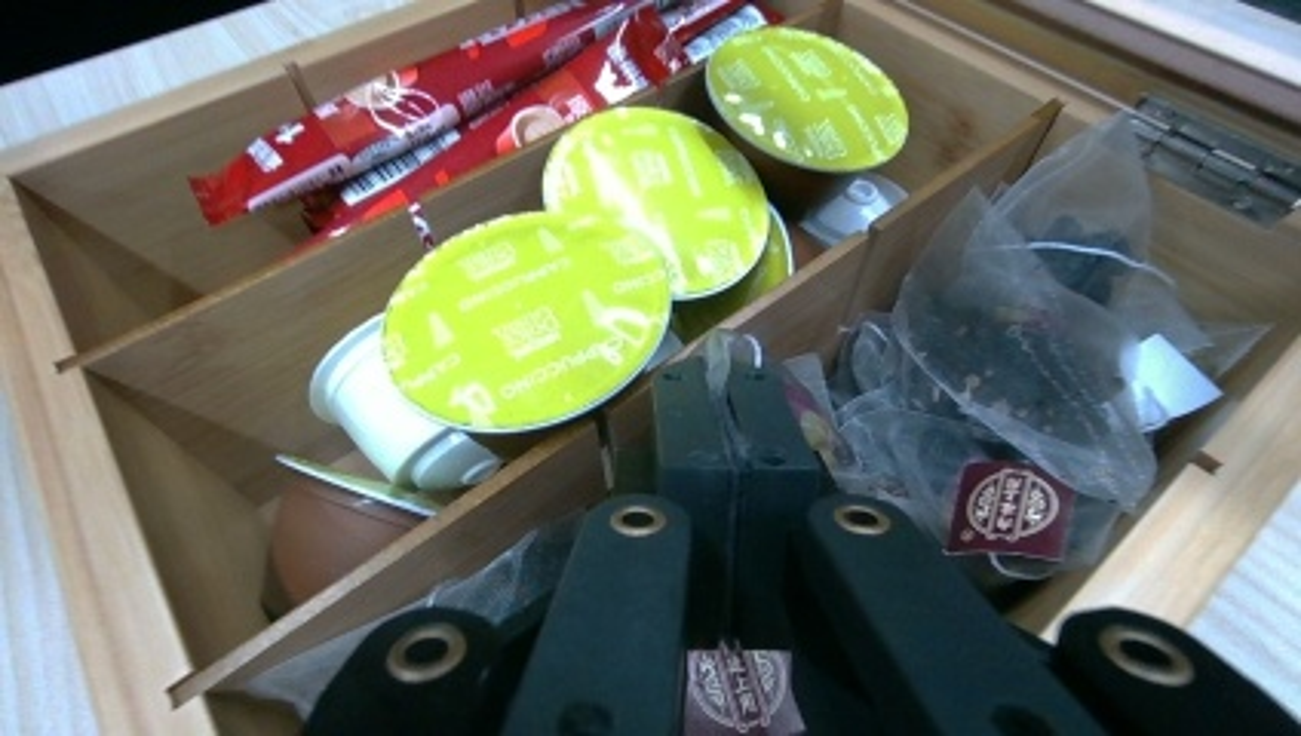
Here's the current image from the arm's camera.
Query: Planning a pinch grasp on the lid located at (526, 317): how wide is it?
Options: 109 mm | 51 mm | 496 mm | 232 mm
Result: 51 mm
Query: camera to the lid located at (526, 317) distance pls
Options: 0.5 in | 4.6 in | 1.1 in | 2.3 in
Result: 4.6 in
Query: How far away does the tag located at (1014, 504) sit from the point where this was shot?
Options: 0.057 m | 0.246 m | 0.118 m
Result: 0.118 m
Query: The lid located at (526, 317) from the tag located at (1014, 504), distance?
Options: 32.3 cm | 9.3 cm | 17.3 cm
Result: 9.3 cm
